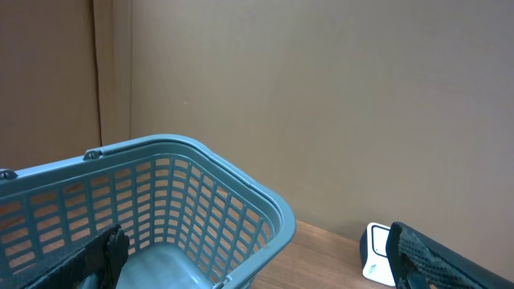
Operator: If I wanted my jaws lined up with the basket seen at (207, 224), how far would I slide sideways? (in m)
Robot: 0.091 left
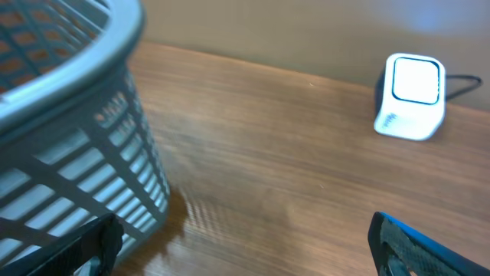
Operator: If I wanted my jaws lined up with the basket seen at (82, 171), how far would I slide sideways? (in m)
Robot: 0.112 left
